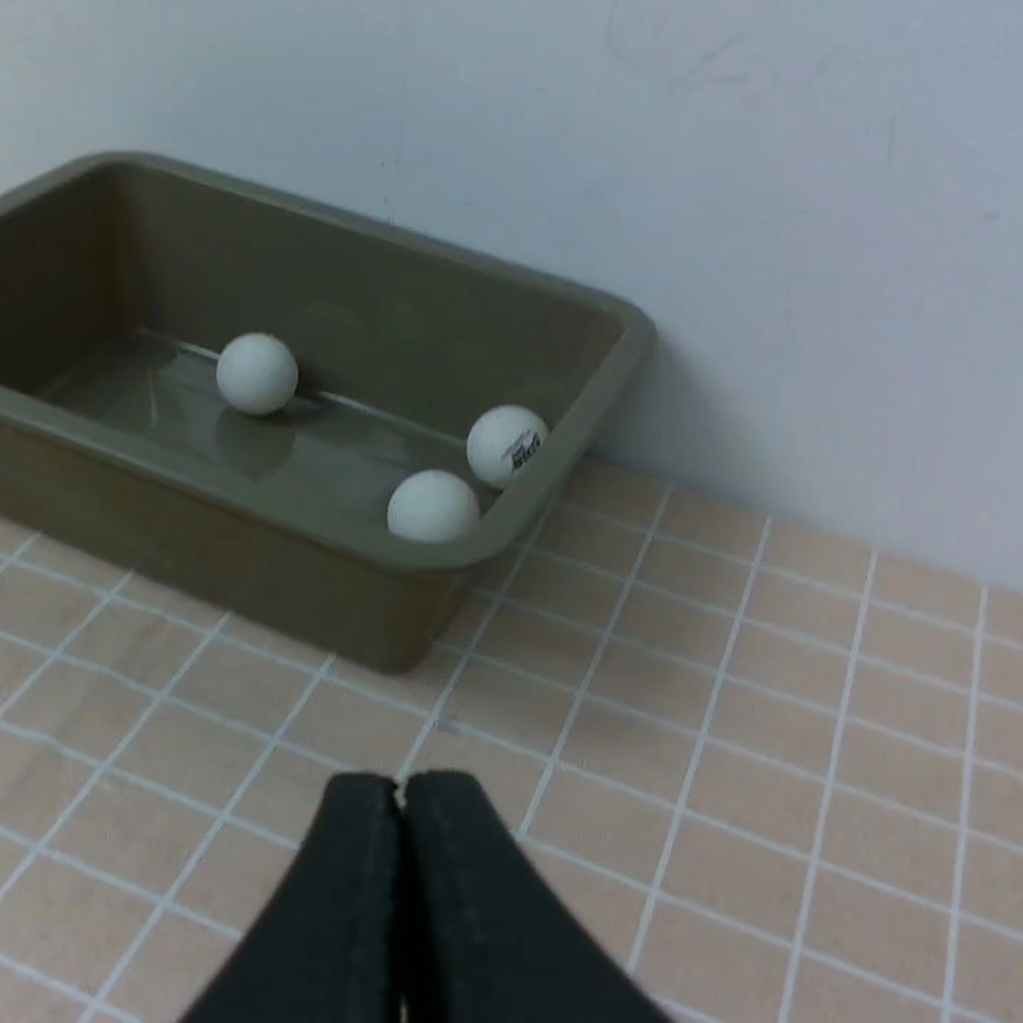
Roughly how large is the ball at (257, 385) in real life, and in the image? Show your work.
Physical span ≈ 4.0 cm
Endpoints: (257, 333), (257, 415)
Apparent span = 415 - 333 = 82 px
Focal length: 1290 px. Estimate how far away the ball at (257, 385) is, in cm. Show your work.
Distance = focal length × physical span / apparent span = 1290 × 4.0 / 82 = 62.9 cm
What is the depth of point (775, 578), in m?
0.582
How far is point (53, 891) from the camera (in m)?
0.421
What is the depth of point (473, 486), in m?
0.617
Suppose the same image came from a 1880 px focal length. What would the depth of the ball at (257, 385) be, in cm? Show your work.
Distance = focal length × physical span / apparent span = 1880 × 4.0 / 82 = 91.7 cm
